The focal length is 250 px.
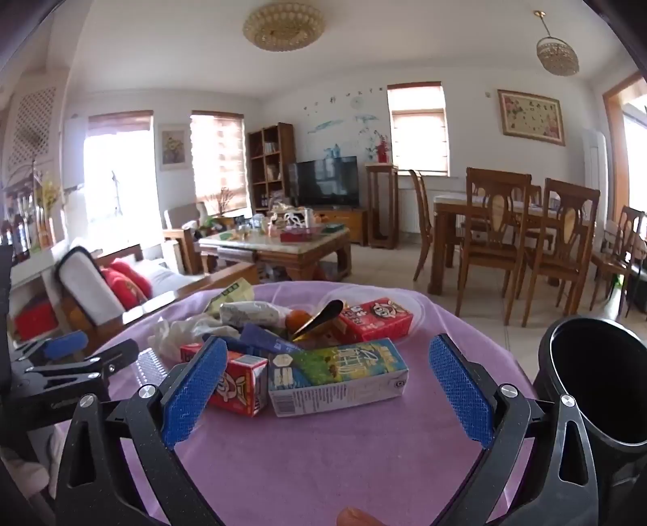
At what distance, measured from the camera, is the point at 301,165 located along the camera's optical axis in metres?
3.856

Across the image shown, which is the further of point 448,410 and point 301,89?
point 301,89

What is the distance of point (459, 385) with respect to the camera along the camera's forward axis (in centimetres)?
7.7

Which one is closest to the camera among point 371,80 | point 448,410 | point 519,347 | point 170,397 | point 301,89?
point 170,397

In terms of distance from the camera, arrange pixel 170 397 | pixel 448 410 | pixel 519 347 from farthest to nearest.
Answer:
1. pixel 519 347
2. pixel 448 410
3. pixel 170 397

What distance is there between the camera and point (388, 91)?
2.953 metres

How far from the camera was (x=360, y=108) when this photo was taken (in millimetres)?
3279

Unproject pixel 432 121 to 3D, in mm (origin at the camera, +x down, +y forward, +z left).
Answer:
(-2122, 2856, -1535)

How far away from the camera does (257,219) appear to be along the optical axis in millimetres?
2632

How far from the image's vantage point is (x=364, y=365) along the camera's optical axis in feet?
0.616

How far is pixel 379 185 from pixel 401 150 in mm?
666

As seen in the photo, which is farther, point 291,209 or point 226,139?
point 226,139

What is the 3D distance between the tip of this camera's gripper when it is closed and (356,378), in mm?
68

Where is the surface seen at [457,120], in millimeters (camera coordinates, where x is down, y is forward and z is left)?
(-2054, 2624, -1825)

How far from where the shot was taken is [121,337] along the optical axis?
1.013 ft

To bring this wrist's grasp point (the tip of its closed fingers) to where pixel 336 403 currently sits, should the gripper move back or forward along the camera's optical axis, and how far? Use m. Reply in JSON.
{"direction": "forward", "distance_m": 0.056}

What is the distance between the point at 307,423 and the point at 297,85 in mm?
4862

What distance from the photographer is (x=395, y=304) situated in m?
0.274

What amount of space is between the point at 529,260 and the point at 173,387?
6.396ft

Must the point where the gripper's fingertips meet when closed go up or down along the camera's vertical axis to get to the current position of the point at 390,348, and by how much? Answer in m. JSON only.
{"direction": "down", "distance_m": 0.030}

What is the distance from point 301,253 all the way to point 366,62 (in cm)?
320.1

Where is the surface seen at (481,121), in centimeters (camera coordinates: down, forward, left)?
(-200.6, 243.8, -212.3)

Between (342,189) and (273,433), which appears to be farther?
(342,189)

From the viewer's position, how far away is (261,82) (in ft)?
10.866

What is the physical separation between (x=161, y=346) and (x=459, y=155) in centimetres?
366.4

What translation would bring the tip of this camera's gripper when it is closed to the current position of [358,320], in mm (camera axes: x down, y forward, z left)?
(12, 116, -33)

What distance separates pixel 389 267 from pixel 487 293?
1.069 metres
